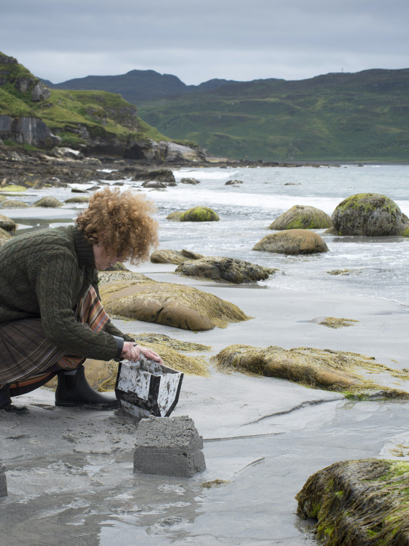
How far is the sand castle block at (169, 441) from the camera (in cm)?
296.5
